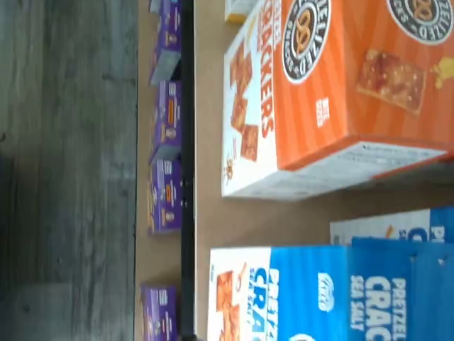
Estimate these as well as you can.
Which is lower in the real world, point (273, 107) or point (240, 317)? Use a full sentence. The one that's lower is point (240, 317).
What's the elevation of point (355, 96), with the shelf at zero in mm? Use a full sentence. Measured up from the shelf, point (355, 96) is at 212 millimetres.
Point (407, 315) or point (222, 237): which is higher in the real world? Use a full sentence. The one that's higher is point (407, 315).
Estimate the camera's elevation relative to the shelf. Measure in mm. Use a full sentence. The lens's height over the shelf is 374 millimetres.
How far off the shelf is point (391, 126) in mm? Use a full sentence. Point (391, 126) is 213 millimetres above the shelf.
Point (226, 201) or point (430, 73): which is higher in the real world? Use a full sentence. Of point (226, 201) and point (430, 73), point (430, 73) is higher.
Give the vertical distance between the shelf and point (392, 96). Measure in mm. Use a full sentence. Relative to the shelf, the height of point (392, 96) is 214 millimetres.
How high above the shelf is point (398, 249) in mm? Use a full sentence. Measured up from the shelf, point (398, 249) is at 216 millimetres.
